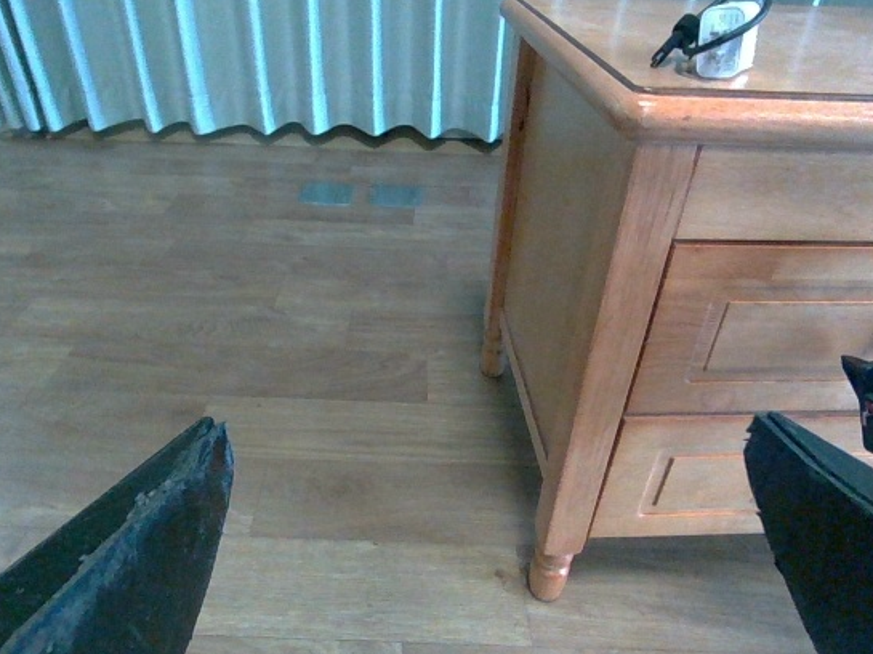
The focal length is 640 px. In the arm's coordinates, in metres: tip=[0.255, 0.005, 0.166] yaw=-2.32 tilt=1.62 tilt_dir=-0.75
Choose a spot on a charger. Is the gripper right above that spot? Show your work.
Charger: pixel (724, 39)
Spot straight below the gripper: below the picture
Offset right in the picture ≈ 0.159 m
Offset up in the picture ≈ 0.296 m
Picture right, in the arm's axes = (cos(yaw), sin(yaw)) = (cos(-2.32), sin(-2.32)) = (-0.681, -0.732)
Picture up, in the arm's axes = (-sin(yaw), cos(yaw)) = (0.732, -0.681)
Move = offset right * picture right + offset up * picture up = 0.159 * (-0.681, -0.732) + 0.296 * (0.732, -0.681) = (0.108, -0.318) m
Target = tip + move = (0.255, 0.005) + (0.108, -0.318) = (0.363, -0.313) m
Length of the move = sqrt(0.108^2 + (-0.318)^2) = 0.336 m
Lined up (within 0.02 m)? 0.336 >= 0.02, so no
